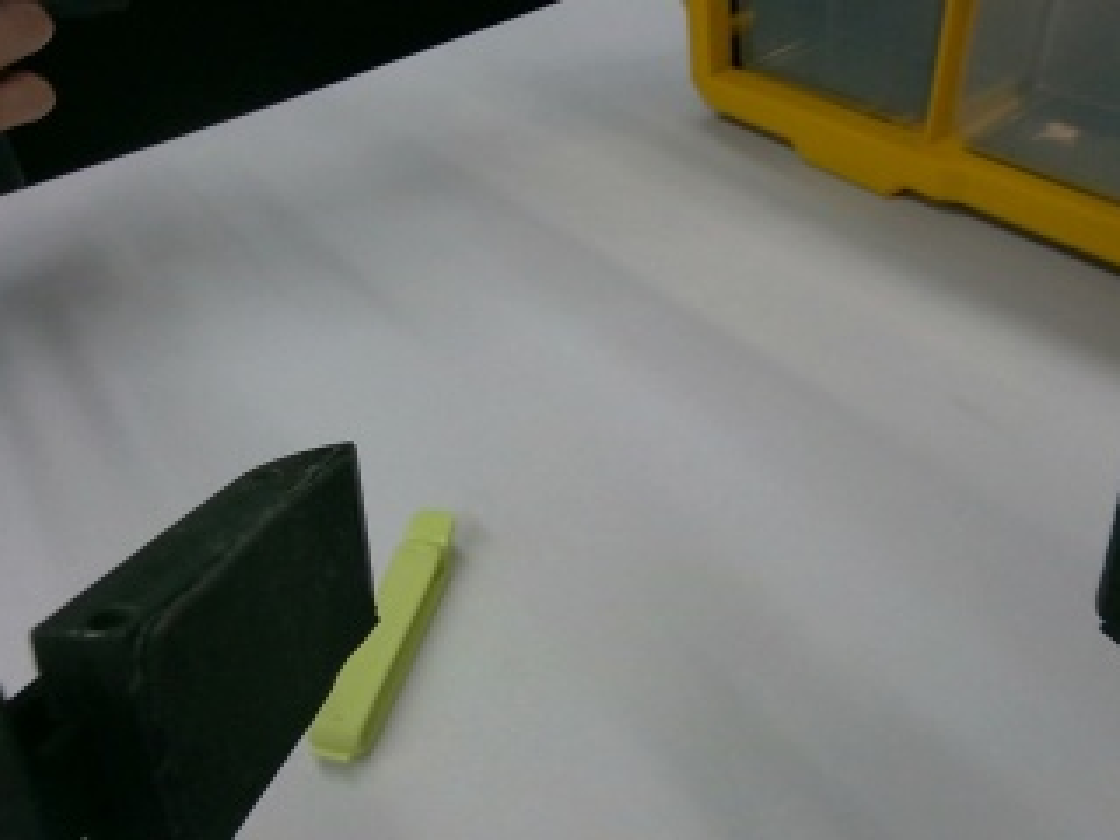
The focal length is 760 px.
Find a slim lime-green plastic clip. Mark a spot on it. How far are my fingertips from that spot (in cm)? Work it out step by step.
Where the fingertips would meet: pixel (724, 463), depth ≈ 11.2 cm
Slim lime-green plastic clip: pixel (369, 684), depth ≈ 18.1 cm
Forward = object depth - fingertip depth = 18.1 - 11.2 = 6.9 cm
Right of the fingertips ≈ -7.9 cm
Down from the fingertips ≈ 5.7 cm
Straight-line distance = √(forward² + right² + down²) = √(6.9² + (-7.9)² + 5.7²) = 11.9 cm
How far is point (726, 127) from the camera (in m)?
0.383
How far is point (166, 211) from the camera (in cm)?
37.4
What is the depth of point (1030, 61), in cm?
26.4
